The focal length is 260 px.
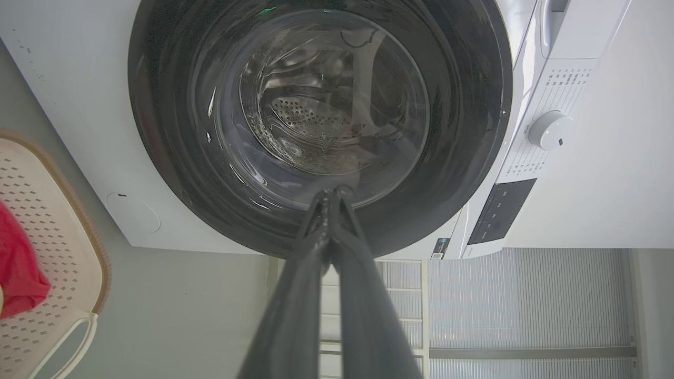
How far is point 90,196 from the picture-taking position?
517mm

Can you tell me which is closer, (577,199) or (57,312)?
(57,312)

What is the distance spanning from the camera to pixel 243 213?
442 mm

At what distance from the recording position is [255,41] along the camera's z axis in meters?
0.332

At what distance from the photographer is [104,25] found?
0.322 metres

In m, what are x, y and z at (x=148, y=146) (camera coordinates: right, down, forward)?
(-0.272, -0.051, 0.370)

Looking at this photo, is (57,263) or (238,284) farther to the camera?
(238,284)

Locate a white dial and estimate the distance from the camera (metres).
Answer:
[551,130], 0.365 metres

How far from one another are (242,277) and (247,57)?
1198 millimetres

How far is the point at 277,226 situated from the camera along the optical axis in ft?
1.501

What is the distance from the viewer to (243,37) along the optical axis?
321 millimetres

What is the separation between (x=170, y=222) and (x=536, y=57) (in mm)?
680

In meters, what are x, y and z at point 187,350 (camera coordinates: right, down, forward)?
(-0.499, 0.574, 0.847)

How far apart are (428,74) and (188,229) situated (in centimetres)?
53.4

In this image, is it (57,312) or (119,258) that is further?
(119,258)

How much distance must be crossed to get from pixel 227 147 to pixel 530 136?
18.26 inches

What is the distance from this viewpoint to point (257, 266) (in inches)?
58.80

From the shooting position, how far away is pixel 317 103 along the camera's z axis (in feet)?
1.331
